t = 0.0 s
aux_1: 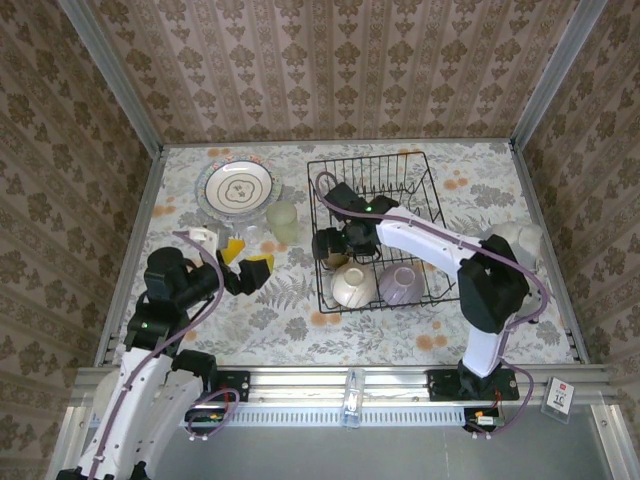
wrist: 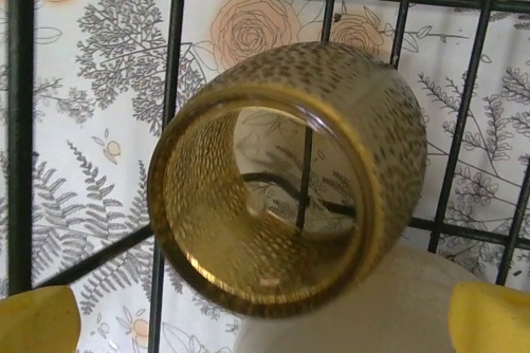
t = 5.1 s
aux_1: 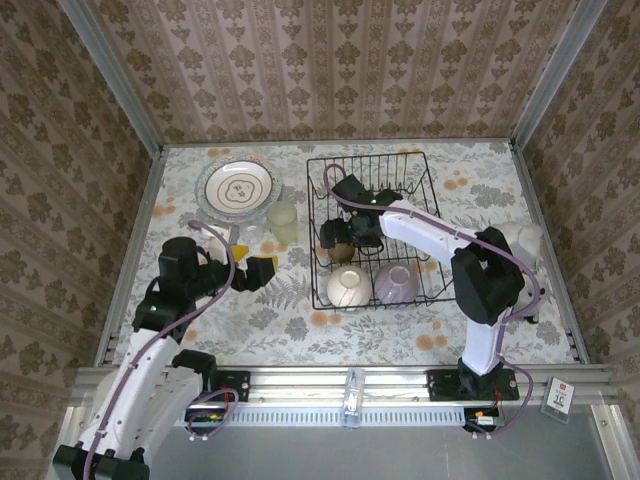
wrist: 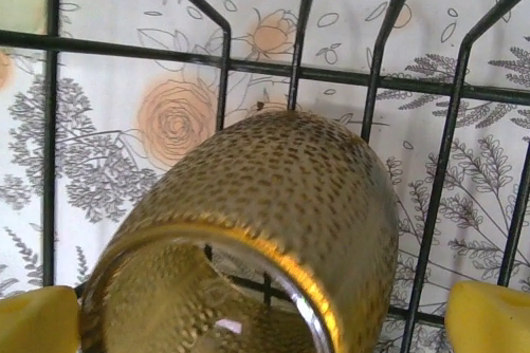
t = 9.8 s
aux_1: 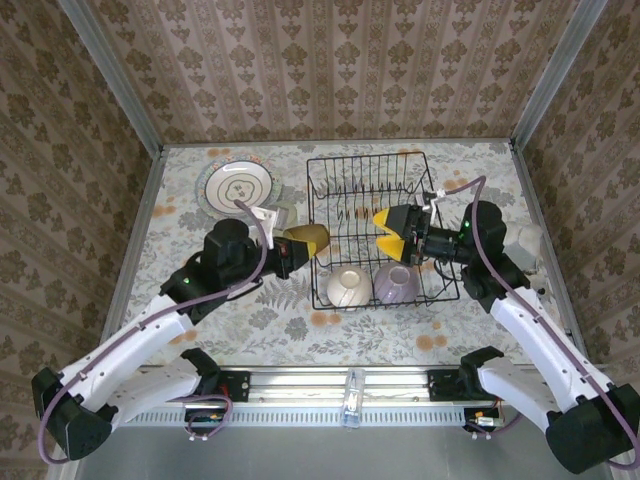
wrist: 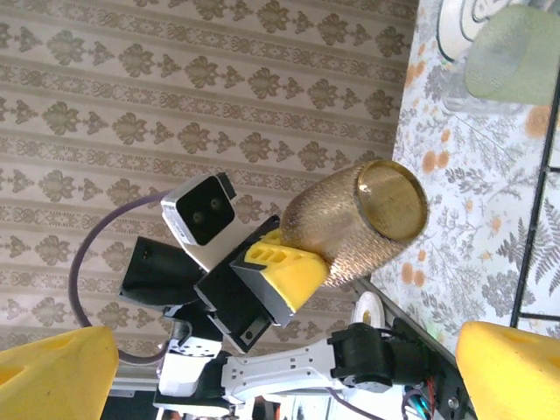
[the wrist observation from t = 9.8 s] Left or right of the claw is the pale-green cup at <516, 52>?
right
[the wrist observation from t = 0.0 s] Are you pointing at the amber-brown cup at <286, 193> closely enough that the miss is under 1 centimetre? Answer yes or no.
no
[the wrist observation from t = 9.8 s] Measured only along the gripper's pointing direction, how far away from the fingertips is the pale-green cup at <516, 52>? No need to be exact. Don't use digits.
twenty-four centimetres
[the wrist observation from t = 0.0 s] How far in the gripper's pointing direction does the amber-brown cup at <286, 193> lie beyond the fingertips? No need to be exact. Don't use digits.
nine centimetres
